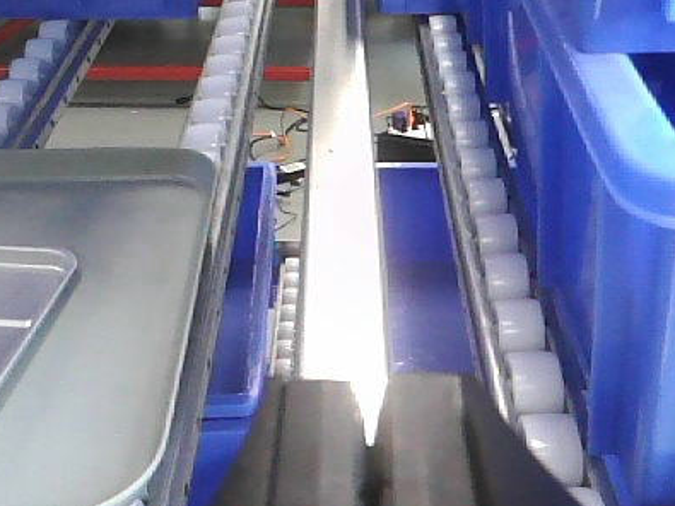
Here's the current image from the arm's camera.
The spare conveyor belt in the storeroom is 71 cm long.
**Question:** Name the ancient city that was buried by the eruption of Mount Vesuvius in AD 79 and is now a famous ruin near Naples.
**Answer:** Pompeii

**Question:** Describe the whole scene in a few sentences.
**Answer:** A bright metal rail runs up the middle of a rack, with rows of whitish rollers on either side. A grey tray sits on the left, blue plastic bins are on the right and lower down, and the tips of a dark gripper show at the bottom. Further back there are some loose cables and red bars.

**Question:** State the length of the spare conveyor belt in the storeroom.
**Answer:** 71 cm

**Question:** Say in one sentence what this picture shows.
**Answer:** A dark two-fingered gripper points into a rack with rows of pale rollers, metal rails, blue plastic bins and a grey tray.

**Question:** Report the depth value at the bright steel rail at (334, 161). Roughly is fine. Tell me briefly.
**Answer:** About 49 centimetres.

